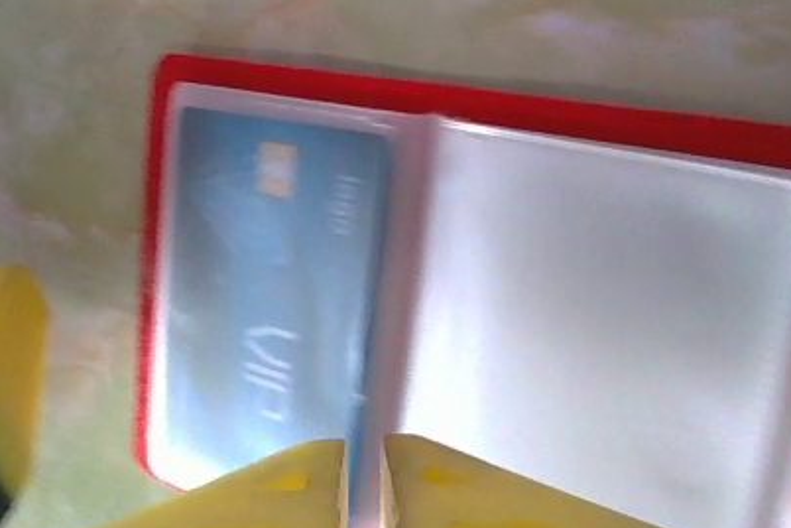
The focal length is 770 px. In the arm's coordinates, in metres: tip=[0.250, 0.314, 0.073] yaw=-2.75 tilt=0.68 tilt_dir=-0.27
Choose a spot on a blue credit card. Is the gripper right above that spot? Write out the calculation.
Blue credit card: pixel (276, 217)
Going straight down, the gripper lands at: (524, 365)
Gap right in the image ≈ -0.051 m
Gap up in the image ≈ 0.025 m
Image right, in the arm's axes = (cos(yaw), sin(yaw)) = (cos(-2.75), sin(-2.75)) = (-0.924, -0.382)
Image up, in the arm's axes = (-sin(yaw), cos(yaw)) = (0.382, -0.924)
Move = gap right × image right + gap up × image up = -0.051 × (-0.924, -0.382) + 0.025 × (0.382, -0.924) = (0.057, -0.004) m
Goal = tip + move = (0.250, 0.314) + (0.057, -0.004) = (0.307, 0.310) m
Distance to move = √(0.057² + (-0.004)²) = 0.057 m
Lined up (within 0.02 m)? 0.057 ≥ 0.02, so no
